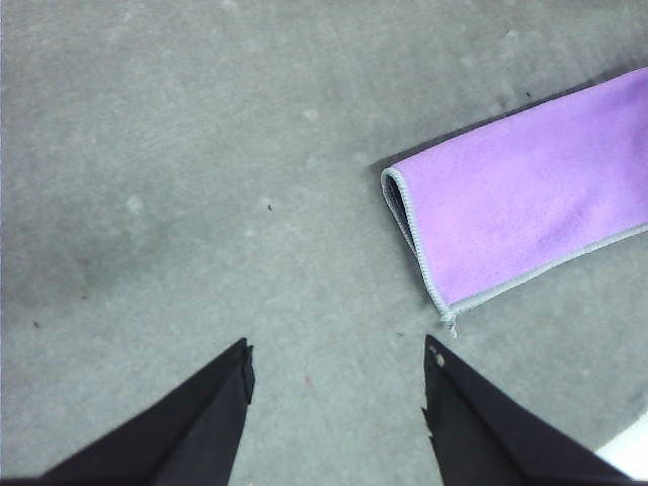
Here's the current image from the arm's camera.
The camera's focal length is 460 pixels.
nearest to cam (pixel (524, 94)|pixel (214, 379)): Pixel (214, 379).
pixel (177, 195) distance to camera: 29.0 cm.
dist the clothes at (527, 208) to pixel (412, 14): 16.7 cm.
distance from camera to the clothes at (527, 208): 33.8 cm.
